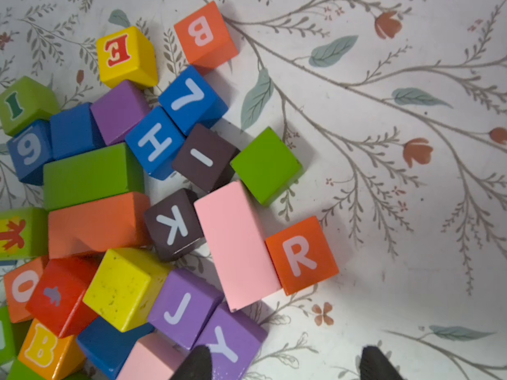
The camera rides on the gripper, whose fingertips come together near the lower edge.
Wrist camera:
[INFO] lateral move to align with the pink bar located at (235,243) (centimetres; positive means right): -2.8
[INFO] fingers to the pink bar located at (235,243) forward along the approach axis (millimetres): 62
